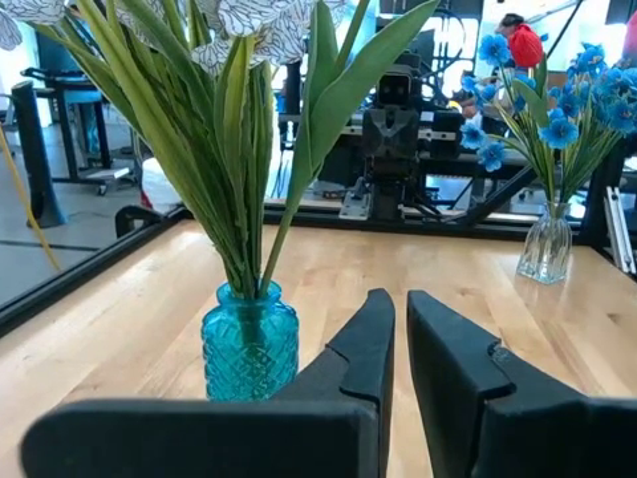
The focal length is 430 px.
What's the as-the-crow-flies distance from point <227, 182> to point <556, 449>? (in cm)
17.5 cm.
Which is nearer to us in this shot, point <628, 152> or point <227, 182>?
Point <227, 182>.
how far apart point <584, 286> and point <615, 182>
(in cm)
23.6 cm.
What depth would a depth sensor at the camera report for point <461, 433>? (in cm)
6.7 cm.
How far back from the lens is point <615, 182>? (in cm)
67.0 cm.
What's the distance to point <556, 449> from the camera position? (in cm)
3.9 cm.
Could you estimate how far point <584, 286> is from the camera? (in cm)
55.4 cm.
